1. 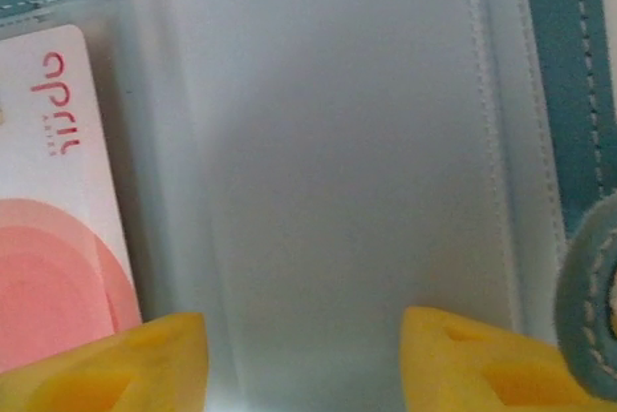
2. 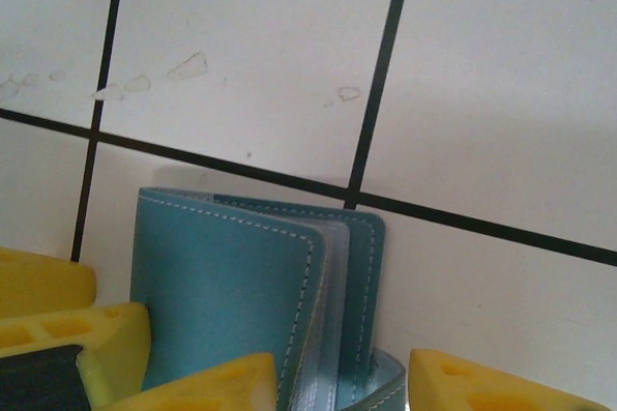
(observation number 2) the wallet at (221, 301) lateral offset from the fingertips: left by 0.033 meters
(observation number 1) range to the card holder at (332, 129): 0.095 meters
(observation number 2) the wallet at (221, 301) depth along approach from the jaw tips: 0.024 meters
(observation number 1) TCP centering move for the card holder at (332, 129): right by 0.005 meters and up by 0.033 meters
